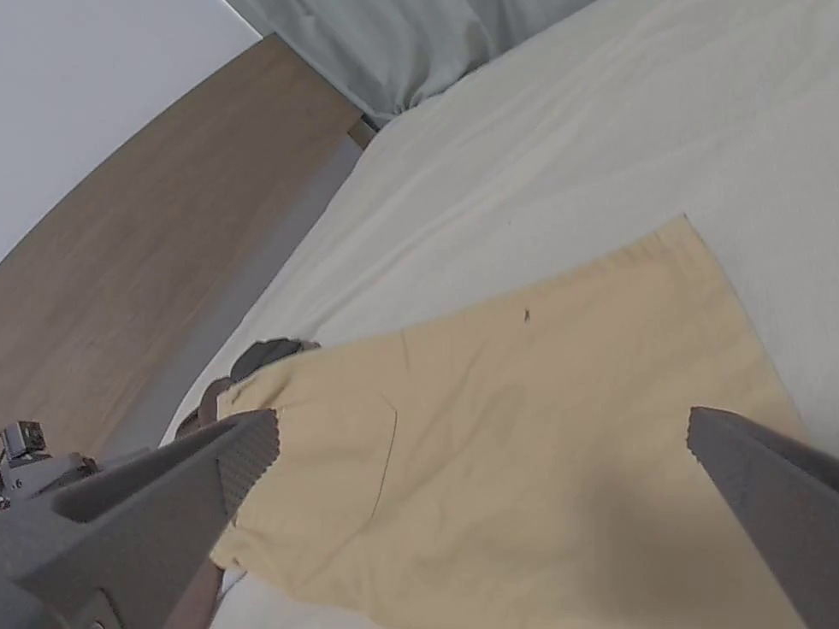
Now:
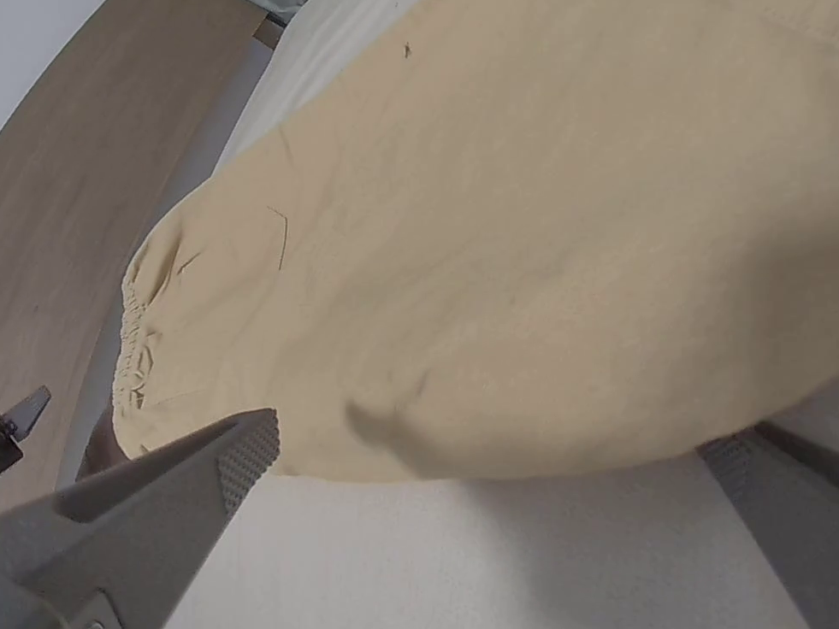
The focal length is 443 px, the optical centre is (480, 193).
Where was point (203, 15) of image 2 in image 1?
[304, 104]
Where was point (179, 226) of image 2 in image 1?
[288, 372]
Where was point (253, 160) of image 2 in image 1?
[372, 348]
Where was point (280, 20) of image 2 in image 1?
[373, 124]
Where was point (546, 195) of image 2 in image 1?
[625, 537]
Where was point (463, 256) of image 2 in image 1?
[567, 555]
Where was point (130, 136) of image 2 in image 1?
[216, 205]
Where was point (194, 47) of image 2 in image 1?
[291, 133]
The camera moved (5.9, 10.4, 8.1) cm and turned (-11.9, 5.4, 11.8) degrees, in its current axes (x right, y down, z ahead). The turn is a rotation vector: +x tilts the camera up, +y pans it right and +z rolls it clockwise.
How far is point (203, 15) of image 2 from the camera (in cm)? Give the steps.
In image 1: (304, 104)
Lens distortion: too large to triangulate
Estimated depth ~ 105.3 cm
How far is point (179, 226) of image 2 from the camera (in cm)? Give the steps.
In image 1: (288, 372)
Lens distortion: too large to triangulate
Estimated depth ~ 32.2 cm
